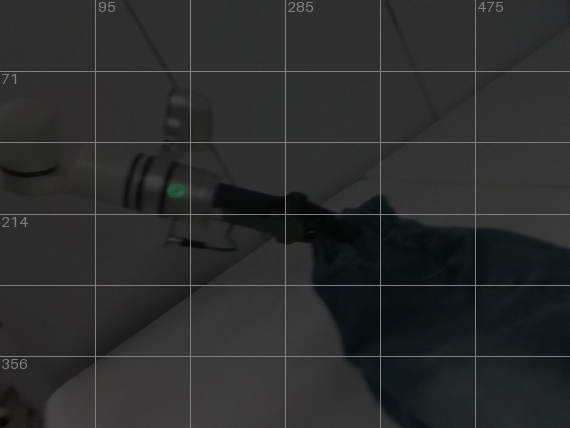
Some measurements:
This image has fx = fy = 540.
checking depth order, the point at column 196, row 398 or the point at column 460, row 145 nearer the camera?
the point at column 196, row 398
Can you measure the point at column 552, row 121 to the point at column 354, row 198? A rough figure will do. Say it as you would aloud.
twenty-nine centimetres
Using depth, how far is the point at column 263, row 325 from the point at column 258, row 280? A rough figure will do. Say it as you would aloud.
thirteen centimetres
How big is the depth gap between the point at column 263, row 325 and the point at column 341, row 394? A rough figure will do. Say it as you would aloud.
eighteen centimetres
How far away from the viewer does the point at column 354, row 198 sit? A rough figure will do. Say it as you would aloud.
eighty-three centimetres
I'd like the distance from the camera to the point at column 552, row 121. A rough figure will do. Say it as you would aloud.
seventy centimetres
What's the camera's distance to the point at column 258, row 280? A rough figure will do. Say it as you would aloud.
seventy-four centimetres
